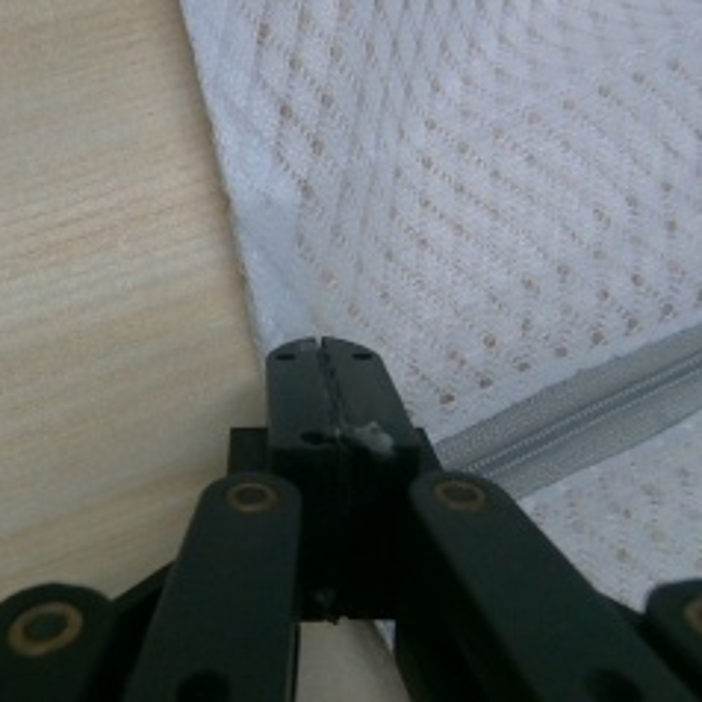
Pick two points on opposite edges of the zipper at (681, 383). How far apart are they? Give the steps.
True size ≈ 1.9 cm
Edges: (660, 338), (694, 410)
Size in the image = √((694 − 660)² + (410 − 338)²) = 80 px
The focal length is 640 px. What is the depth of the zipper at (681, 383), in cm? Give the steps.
Depth = focal length × true size / size in the image = 640 × 1.9 / 80 = 15.2 cm
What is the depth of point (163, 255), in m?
0.12
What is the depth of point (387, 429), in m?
0.08
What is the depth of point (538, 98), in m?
0.14
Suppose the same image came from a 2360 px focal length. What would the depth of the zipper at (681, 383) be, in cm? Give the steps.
Depth = focal length × true size / size in the image = 2360 × 1.9 / 80 = 56.0 cm
